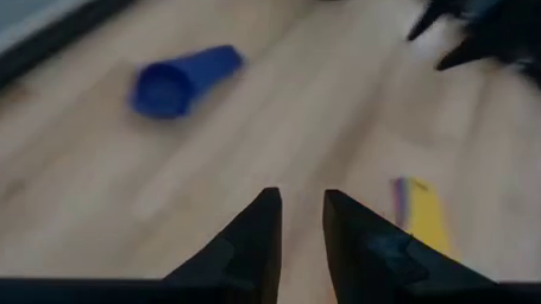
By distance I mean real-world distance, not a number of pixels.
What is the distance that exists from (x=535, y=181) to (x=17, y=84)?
0.557m

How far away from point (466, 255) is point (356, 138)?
6.40 inches

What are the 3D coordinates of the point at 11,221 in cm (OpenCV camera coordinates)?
(-18.0, 4.8, 26.7)

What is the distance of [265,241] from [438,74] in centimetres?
47.5

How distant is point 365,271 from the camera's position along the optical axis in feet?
0.243

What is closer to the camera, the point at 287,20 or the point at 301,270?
the point at 301,270

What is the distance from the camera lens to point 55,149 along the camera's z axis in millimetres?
294

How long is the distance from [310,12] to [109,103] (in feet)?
0.824

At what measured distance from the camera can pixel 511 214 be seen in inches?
16.93

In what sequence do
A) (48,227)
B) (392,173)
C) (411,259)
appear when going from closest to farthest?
(411,259) → (48,227) → (392,173)

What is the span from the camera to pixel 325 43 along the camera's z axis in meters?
0.435

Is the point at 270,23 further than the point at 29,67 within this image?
Yes

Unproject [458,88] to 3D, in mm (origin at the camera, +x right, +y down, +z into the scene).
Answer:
(239, -81, 484)

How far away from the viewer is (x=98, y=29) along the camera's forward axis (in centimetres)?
34.4

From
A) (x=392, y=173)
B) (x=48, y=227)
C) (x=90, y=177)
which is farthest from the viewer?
(x=392, y=173)

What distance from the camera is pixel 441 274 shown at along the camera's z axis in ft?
0.202

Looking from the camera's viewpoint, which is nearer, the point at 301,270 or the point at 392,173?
the point at 301,270

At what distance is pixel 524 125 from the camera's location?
0.501 metres

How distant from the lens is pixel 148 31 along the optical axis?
36.1cm

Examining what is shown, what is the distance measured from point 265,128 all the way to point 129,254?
6.33 inches

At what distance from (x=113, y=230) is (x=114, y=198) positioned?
25 millimetres

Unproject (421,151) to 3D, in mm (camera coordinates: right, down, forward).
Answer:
(166, -1, 421)

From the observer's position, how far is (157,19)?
14.55 inches
